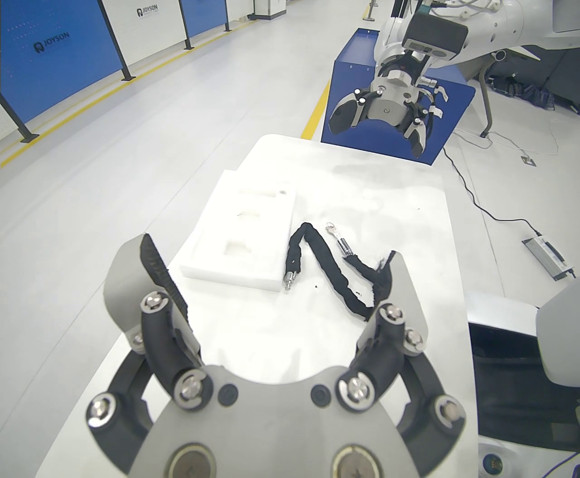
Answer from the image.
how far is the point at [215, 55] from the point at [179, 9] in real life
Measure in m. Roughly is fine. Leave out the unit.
0.9
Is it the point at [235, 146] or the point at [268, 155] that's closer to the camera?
point at [268, 155]
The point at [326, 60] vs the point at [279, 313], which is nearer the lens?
point at [279, 313]
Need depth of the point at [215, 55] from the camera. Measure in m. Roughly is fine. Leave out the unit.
3.2
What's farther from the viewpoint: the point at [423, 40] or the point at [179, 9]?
point at [179, 9]
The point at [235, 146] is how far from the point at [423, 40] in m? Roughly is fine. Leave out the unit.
1.7
